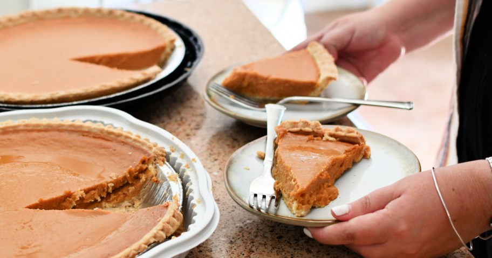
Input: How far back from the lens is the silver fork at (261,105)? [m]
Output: 0.763 metres
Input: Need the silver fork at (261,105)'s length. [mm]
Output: 191 millimetres
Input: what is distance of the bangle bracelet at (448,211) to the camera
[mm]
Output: 564 millimetres
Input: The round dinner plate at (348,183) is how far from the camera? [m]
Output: 0.621 metres
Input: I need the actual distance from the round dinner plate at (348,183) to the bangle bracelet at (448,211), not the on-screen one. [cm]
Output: 8.5 centimetres
